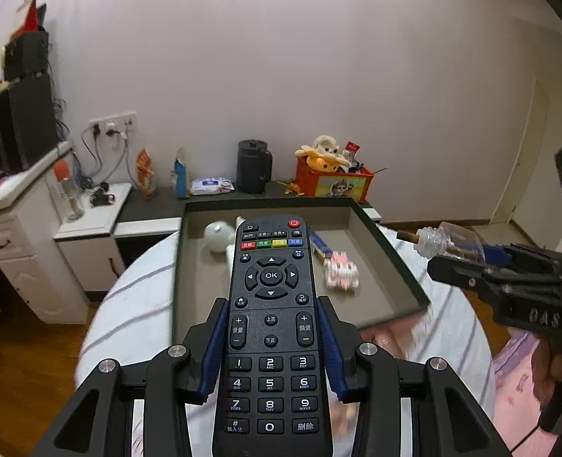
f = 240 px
Guess how far the surface at (227, 189) is from the lens. Use centimetres. Use a full sentence.
The distance between the lens and the surface at (227, 189) is 109.4 cm.
Find the depth of the surface at (146, 86). Use centimetres. Use a full sentence.
Along the camera's viewing axis, the surface at (146, 86) is 80.4 cm out.
Which object lies further away from the lens, the surface at (270, 383) or the surface at (186, 321)? Use a full sentence.
Between the surface at (270, 383) and the surface at (186, 321), the one lying at greater depth is the surface at (186, 321).
Along the viewing direction, how far away is the surface at (422, 372) in centimetres? Use a full sentence.
Looking through the camera, the surface at (422, 372) is about 6.2 cm away.
